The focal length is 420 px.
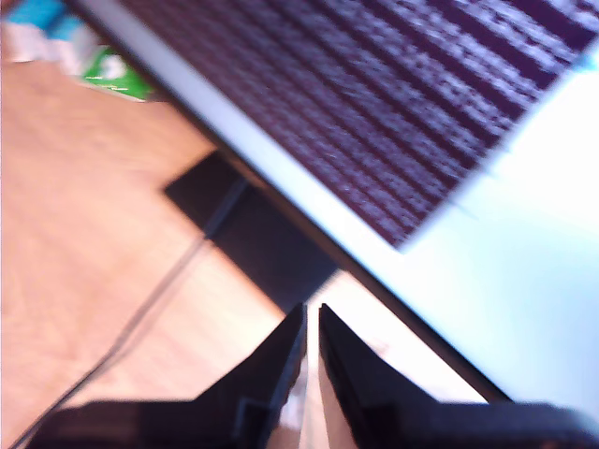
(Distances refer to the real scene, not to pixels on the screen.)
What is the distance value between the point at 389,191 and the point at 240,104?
0.115 m

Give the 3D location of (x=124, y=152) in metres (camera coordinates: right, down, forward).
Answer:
(-0.187, -0.074, 0.443)

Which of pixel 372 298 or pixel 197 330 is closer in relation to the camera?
pixel 197 330

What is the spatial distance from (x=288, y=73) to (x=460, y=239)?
12.0cm

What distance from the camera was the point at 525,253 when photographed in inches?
7.18

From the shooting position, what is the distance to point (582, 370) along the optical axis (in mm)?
206

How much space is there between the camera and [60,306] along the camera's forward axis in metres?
0.374

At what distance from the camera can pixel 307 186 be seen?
0.898ft

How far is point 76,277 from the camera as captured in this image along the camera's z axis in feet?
1.265

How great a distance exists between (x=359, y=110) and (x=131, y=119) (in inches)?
13.50

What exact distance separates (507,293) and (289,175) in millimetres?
147

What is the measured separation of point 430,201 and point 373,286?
0.101m

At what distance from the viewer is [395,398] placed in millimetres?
79

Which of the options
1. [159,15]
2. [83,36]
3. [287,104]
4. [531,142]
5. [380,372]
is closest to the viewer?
[380,372]

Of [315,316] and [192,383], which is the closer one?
[315,316]

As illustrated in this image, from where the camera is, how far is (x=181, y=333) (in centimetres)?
37.7

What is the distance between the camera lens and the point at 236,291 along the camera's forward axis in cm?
39.7

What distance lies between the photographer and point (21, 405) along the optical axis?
340mm

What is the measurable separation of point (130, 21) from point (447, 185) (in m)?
0.259

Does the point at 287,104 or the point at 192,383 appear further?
the point at 192,383

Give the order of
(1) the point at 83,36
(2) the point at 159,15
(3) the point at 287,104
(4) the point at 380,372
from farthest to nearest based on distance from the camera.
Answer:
(1) the point at 83,36
(2) the point at 159,15
(3) the point at 287,104
(4) the point at 380,372

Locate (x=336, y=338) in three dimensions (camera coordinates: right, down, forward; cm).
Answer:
(0.8, 2.8, 10.4)

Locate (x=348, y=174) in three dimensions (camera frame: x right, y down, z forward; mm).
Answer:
(24, -28, 235)
